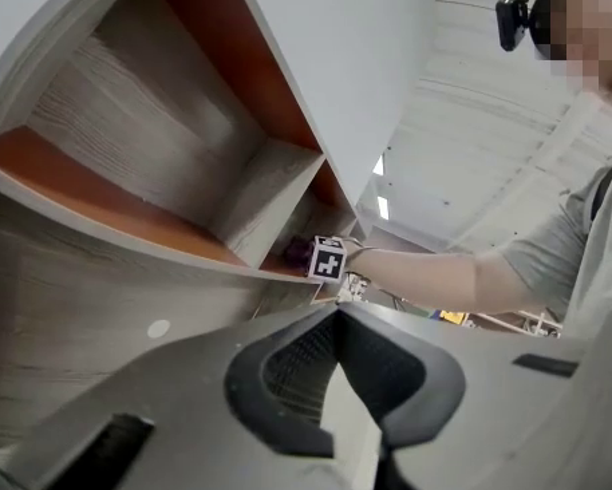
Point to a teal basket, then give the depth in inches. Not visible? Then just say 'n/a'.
n/a
